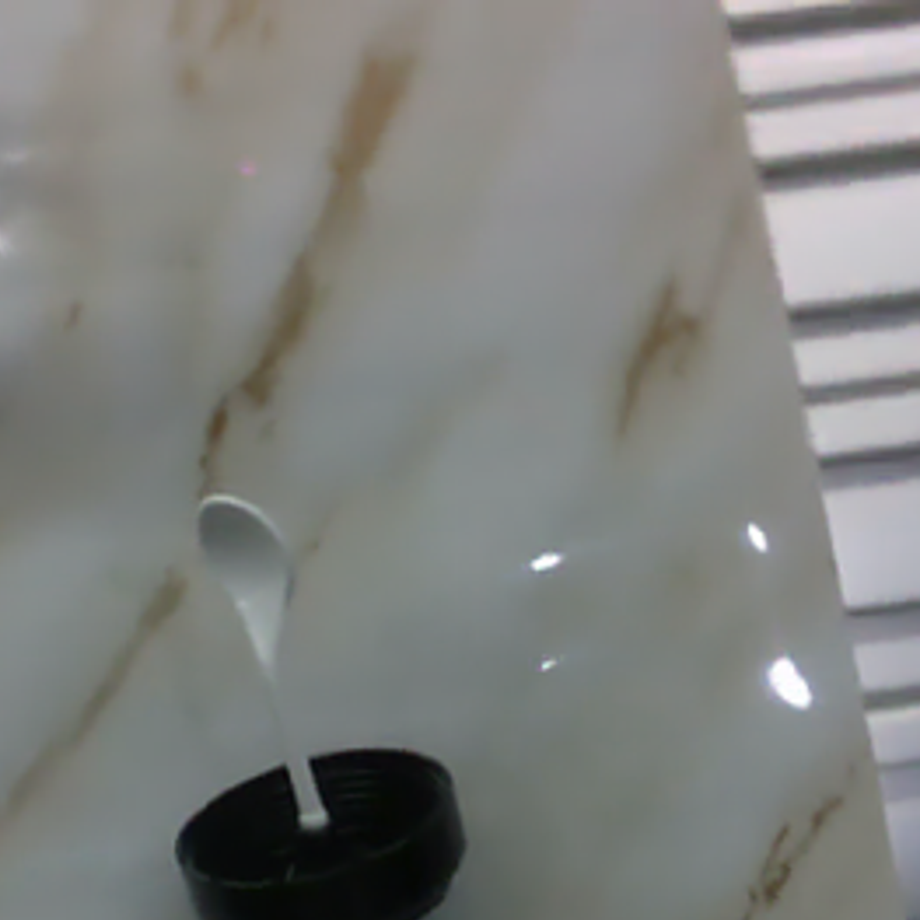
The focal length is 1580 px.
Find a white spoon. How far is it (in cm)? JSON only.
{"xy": [246, 557], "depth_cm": 34.2}
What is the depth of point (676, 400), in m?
0.41
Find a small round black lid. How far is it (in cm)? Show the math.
Position in the image: (302, 893)
Edges: (189, 891), (460, 823)
Size in the image = √((460 − 189)² + (891 − 823)²) = 279 px
Physical size ≈ 6.2 cm
Depth = focal length × physical size ÷ size in the image = 1580 × 6.2 ÷ 279 = 35.1 cm
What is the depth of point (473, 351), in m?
0.41
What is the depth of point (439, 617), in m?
0.40
